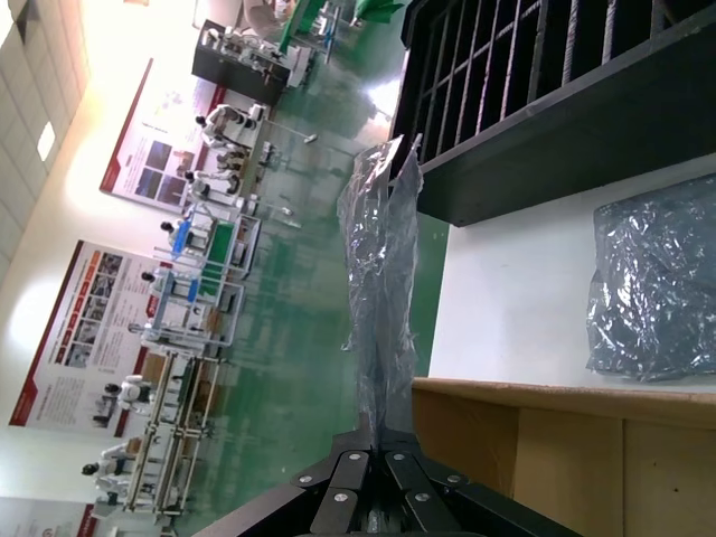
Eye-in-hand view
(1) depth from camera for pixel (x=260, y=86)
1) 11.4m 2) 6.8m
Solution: 2
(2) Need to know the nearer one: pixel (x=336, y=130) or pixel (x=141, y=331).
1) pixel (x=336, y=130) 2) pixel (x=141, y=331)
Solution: 1
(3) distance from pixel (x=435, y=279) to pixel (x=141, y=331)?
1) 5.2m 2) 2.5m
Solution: 1
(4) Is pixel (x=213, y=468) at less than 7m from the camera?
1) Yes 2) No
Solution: 1
